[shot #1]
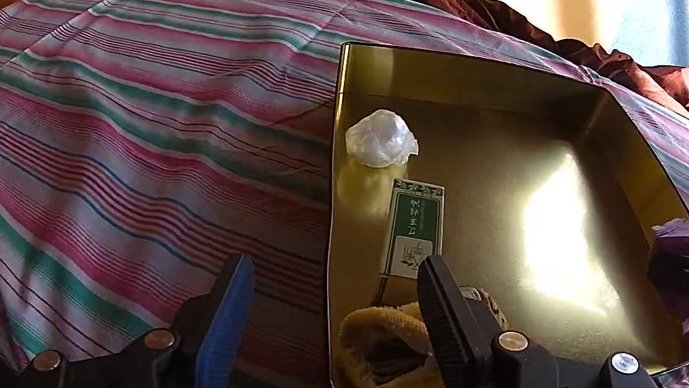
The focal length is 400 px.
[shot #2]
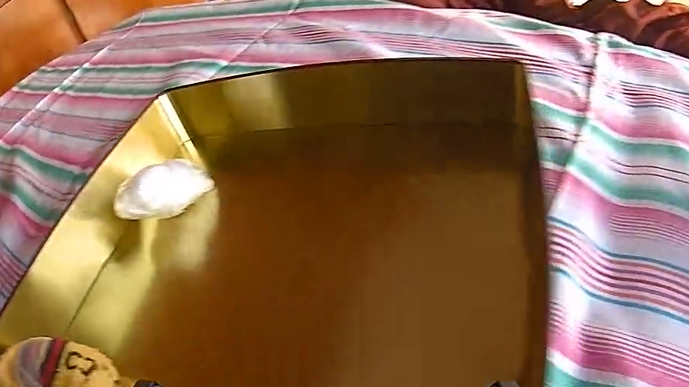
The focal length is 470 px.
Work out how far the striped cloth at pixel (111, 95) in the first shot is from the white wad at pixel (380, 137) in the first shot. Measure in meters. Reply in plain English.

About 0.239 m apart.

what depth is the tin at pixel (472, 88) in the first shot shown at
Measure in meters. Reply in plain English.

0.344 m, roughly.

